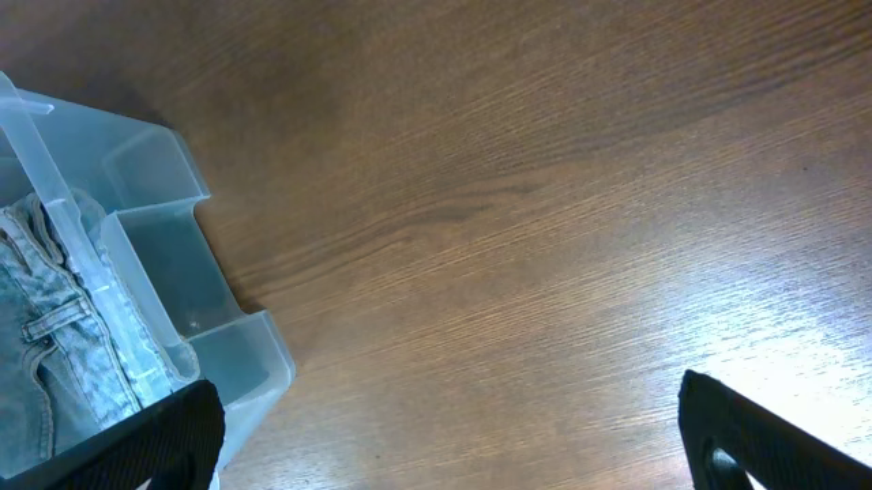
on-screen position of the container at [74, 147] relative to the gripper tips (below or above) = above
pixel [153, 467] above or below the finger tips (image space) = below
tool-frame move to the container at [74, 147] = left 24.7 cm, up 0.6 cm, forward 22.7 cm
